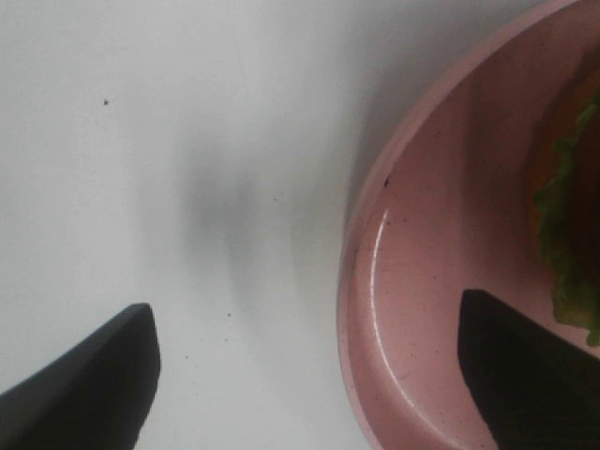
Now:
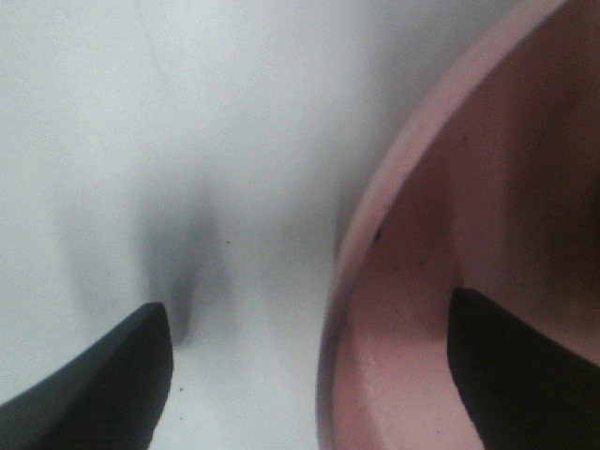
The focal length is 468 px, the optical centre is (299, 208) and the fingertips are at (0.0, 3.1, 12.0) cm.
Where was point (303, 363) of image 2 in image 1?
[321, 292]
